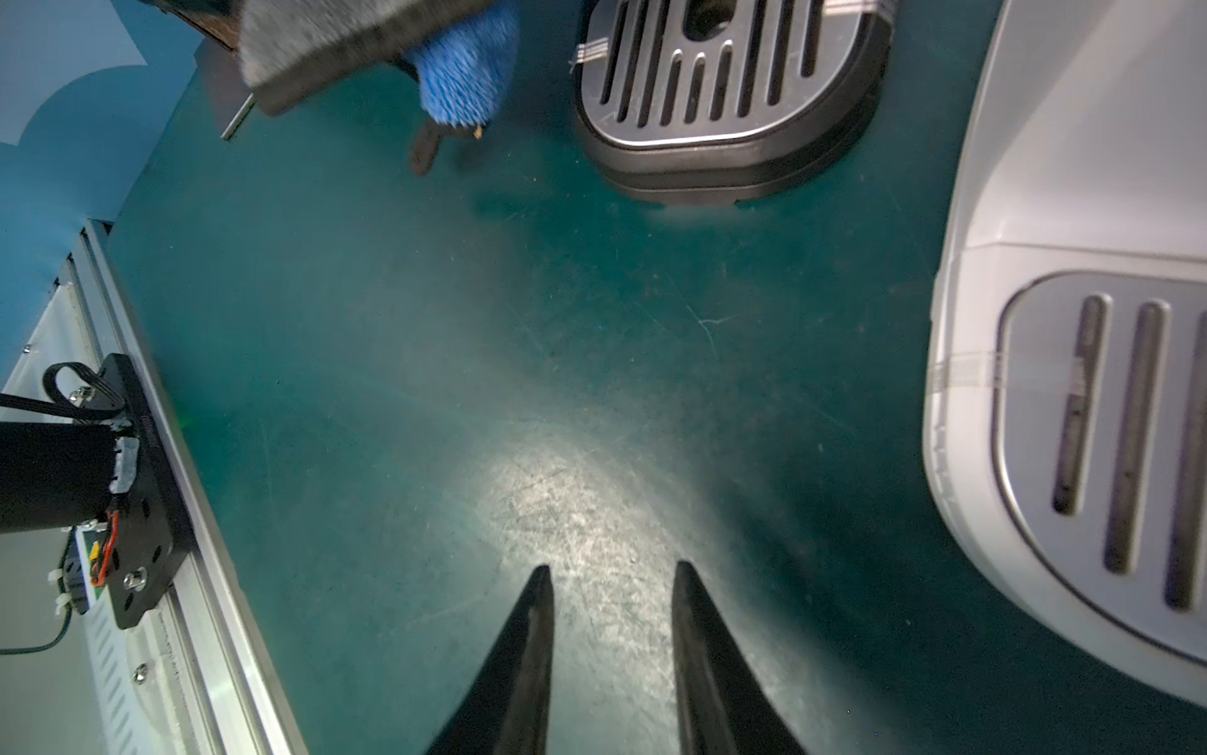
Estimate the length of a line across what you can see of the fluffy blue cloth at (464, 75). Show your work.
Actual size: about 3.9 cm
Endpoints: (420, 99), (517, 48)
Apparent size = sqrt((517 - 420)^2 + (99 - 48)^2) = 110 px
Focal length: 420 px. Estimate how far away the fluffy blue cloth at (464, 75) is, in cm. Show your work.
Depth = focal length * actual size / apparent size = 420 * 3.9 / 110 = 14.9 cm
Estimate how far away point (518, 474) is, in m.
0.179
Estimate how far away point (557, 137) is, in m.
0.206
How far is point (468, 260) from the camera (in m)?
0.214
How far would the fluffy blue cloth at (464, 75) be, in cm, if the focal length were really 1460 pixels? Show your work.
Depth = focal length * actual size / apparent size = 1460 * 3.9 / 110 = 51.8 cm
